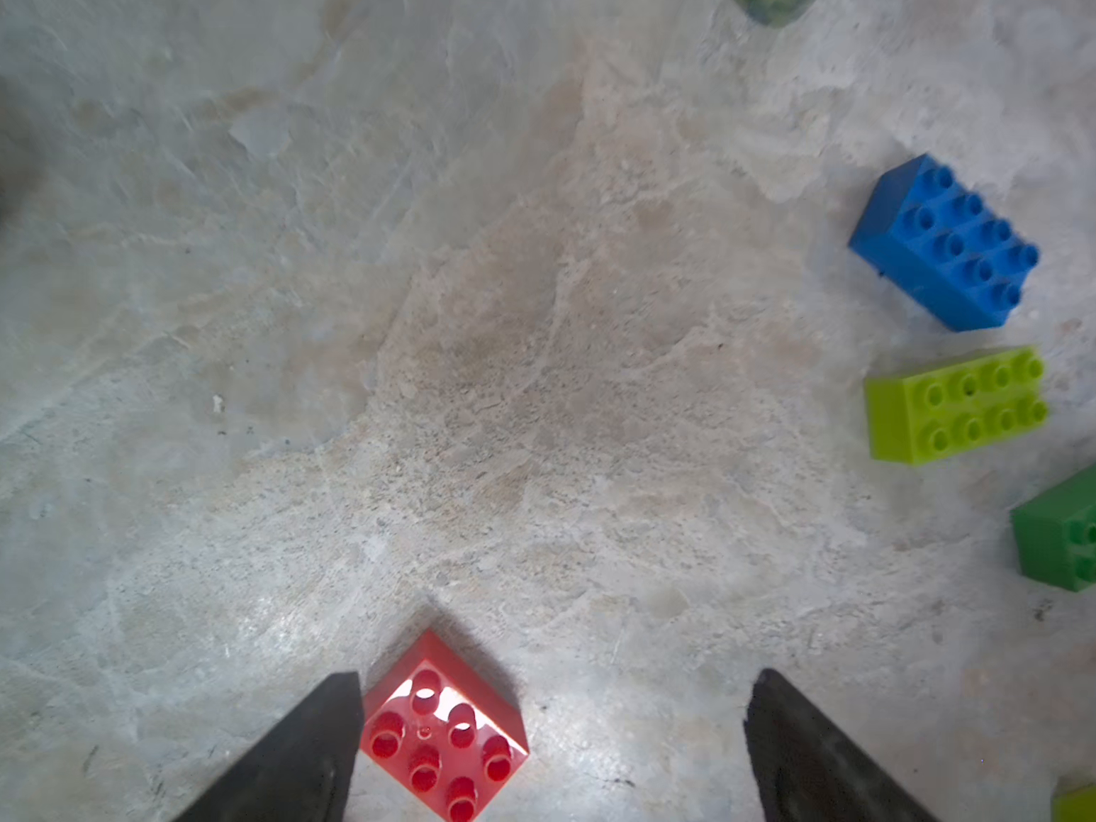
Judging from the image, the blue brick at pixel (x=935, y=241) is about 3 inches long.
